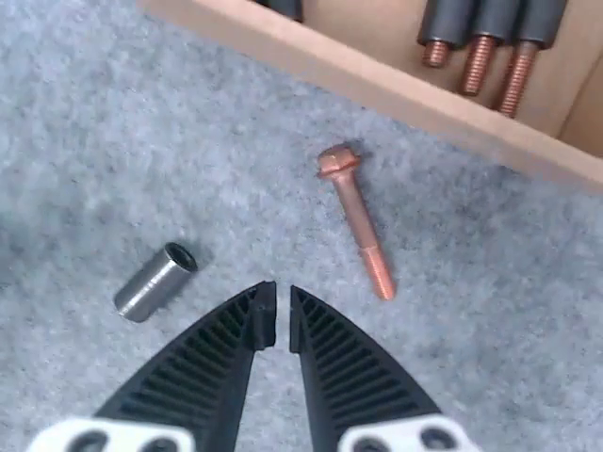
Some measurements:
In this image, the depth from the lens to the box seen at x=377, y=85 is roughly 119 mm.
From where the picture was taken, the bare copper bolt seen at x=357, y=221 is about 186 mm away.
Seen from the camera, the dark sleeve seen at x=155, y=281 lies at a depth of 179 mm.
